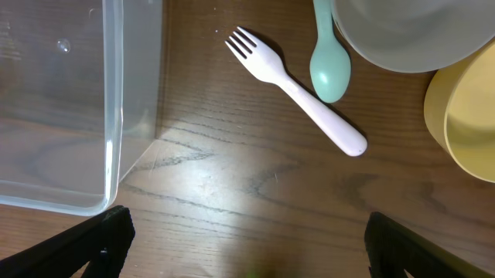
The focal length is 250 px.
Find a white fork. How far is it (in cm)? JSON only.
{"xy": [261, 62], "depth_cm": 20.7}
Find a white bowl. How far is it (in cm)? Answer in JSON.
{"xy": [413, 35], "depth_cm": 20.1}
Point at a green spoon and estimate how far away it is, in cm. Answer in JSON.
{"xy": [330, 61], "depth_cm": 20.5}
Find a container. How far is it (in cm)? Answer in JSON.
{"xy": [81, 45], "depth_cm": 21.9}
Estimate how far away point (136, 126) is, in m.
0.241
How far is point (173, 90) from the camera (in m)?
0.229
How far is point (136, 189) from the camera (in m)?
0.265
